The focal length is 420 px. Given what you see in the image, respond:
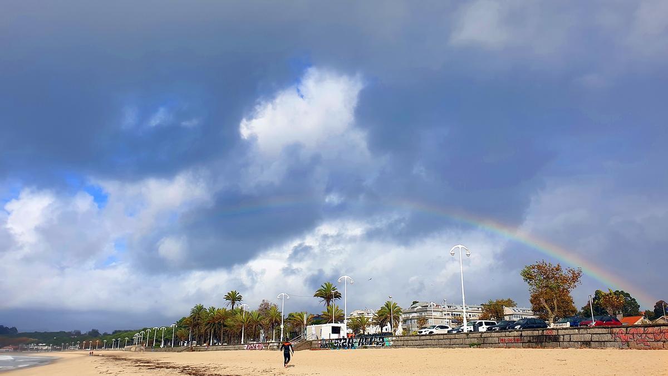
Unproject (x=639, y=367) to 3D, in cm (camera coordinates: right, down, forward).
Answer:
(1255, 735, 1717)

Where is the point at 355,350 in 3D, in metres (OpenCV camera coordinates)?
(2.01, 15.22, 39.19)

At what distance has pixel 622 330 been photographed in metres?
22.9

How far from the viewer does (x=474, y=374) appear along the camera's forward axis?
19.2 metres

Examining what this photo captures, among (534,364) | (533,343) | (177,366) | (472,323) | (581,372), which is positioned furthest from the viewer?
(472,323)

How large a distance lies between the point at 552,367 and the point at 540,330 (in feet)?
29.4

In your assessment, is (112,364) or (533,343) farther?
(112,364)

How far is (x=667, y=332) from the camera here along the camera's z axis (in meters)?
21.2

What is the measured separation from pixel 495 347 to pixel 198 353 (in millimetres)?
53437

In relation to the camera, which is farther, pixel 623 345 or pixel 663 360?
pixel 623 345

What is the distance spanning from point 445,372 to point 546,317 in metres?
64.4

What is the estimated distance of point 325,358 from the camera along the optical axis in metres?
34.3

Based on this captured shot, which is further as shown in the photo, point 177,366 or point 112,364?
point 112,364

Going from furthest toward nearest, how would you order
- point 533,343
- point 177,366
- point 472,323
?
point 472,323, point 177,366, point 533,343

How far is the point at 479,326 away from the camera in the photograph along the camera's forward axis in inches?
1700

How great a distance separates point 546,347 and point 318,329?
34.8 metres

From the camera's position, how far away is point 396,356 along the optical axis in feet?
99.7

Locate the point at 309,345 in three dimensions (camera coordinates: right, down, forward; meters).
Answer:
(-3.09, 19.65, 52.22)

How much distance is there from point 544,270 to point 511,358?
125 feet

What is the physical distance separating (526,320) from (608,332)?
15.3m

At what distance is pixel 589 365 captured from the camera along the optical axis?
62.1ft

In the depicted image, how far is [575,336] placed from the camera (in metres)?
24.9

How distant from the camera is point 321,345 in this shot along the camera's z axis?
5053 cm
